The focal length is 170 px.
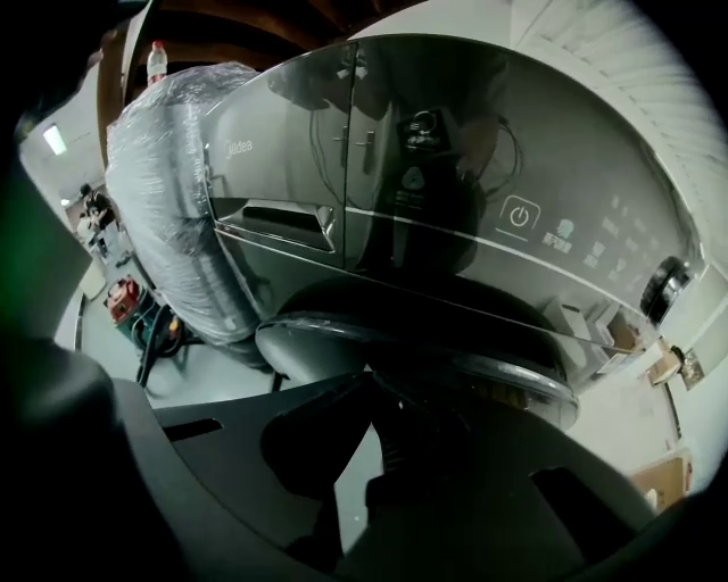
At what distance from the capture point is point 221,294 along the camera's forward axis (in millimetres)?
421

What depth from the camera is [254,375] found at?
639mm

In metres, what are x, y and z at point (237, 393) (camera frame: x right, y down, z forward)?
(-0.574, 0.457, 0.573)

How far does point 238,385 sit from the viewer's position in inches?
23.49

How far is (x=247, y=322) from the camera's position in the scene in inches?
20.57

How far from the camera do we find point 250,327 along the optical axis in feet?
1.775

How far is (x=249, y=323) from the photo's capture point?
533mm

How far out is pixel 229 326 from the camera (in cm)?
48.1

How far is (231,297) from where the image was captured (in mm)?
450

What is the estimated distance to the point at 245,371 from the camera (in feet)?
2.118
